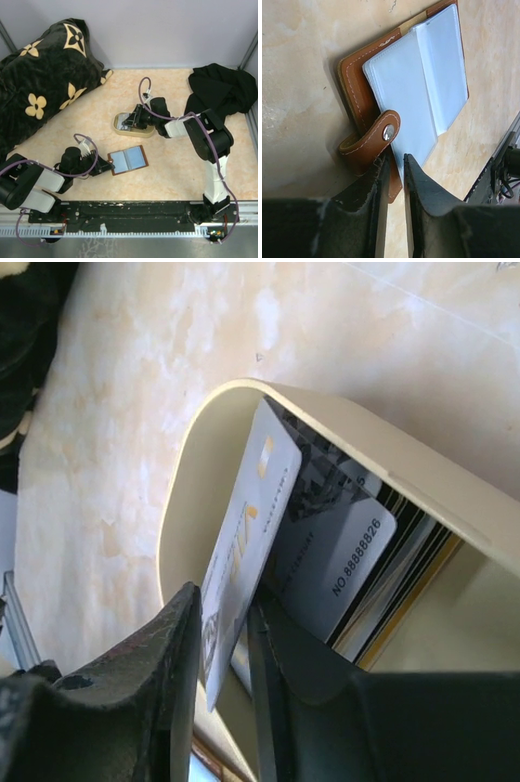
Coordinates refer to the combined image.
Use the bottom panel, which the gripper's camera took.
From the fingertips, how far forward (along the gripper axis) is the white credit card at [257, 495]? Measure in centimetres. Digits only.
0.8
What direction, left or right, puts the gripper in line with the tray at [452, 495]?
right
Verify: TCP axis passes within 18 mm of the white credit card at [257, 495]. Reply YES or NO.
NO.
